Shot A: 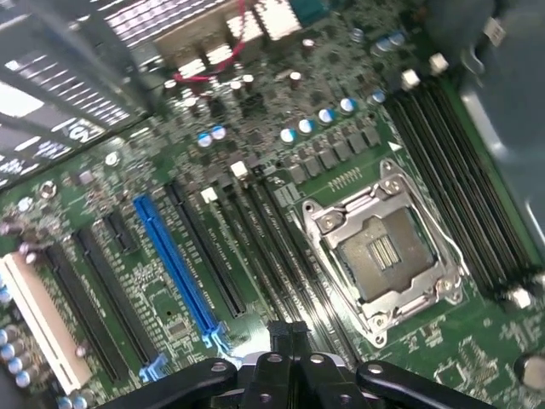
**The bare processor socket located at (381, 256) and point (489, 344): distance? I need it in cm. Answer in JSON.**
{"value_cm": 9.2}

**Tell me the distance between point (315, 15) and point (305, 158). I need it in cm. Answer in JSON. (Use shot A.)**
{"value_cm": 8.9}

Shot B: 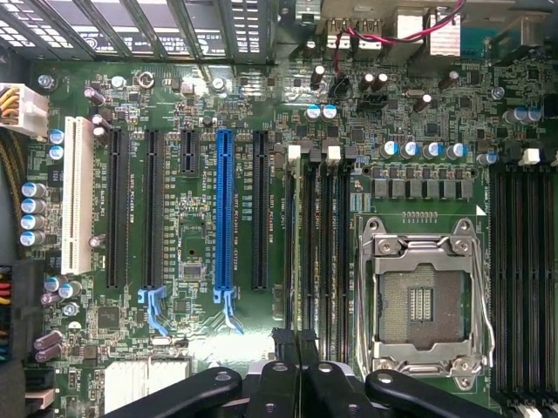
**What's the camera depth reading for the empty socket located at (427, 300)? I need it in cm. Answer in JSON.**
{"value_cm": 20.2}

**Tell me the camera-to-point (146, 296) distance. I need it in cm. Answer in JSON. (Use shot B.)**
{"value_cm": 18.7}

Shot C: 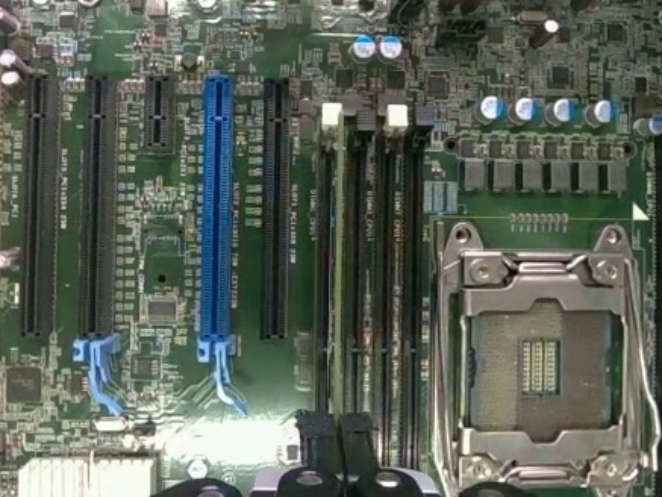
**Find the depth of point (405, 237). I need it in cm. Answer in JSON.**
{"value_cm": 21.4}

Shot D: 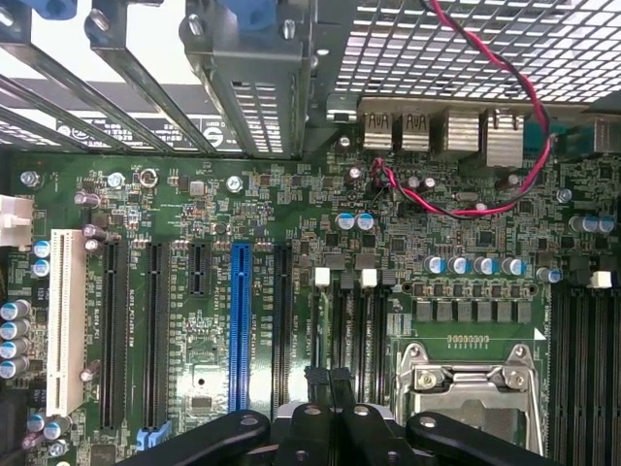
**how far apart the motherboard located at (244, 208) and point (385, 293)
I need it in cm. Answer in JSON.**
{"value_cm": 8.1}

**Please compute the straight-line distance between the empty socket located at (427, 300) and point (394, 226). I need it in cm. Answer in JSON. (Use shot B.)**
{"value_cm": 4.8}

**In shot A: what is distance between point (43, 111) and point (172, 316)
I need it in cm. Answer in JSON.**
{"value_cm": 13.0}

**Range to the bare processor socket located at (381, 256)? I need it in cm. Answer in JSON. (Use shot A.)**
{"value_cm": 21.0}

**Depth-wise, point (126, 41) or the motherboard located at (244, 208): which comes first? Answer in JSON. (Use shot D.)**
{"value": "point (126, 41)"}

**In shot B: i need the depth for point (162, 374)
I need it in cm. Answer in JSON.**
{"value_cm": 19.0}

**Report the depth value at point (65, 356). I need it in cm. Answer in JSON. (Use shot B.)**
{"value_cm": 19.5}

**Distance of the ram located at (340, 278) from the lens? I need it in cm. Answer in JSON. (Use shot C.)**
{"value_cm": 21.0}

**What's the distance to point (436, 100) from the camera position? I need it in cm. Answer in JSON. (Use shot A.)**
{"value_cm": 20.9}

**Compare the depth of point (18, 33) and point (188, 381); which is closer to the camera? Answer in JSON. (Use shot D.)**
{"value": "point (18, 33)"}

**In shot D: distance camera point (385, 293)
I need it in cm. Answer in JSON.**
{"value_cm": 18.2}

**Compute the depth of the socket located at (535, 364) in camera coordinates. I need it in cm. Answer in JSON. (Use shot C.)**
{"value_cm": 21.9}

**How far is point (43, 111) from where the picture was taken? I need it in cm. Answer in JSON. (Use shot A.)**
{"value_cm": 14.6}

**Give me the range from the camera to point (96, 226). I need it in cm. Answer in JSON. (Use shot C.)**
{"value_cm": 20.3}

